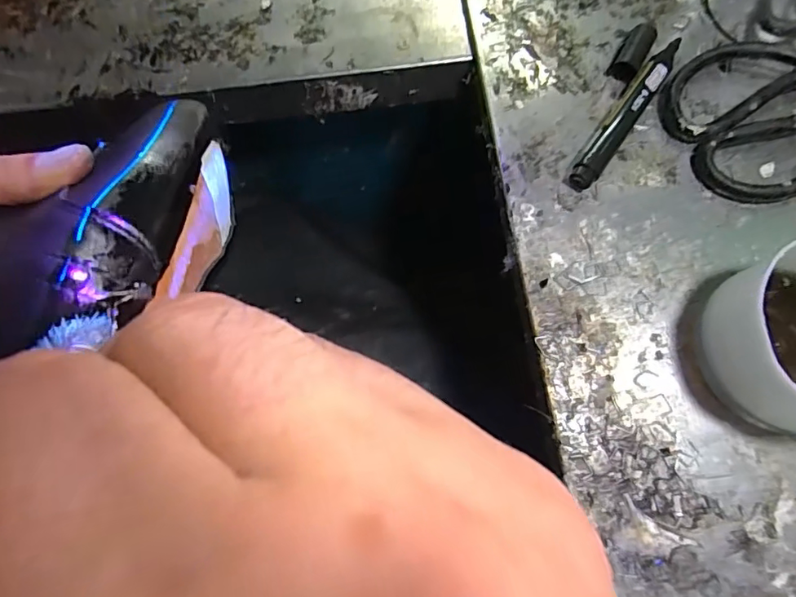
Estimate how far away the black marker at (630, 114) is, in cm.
32.6
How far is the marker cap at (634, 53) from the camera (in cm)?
33.6
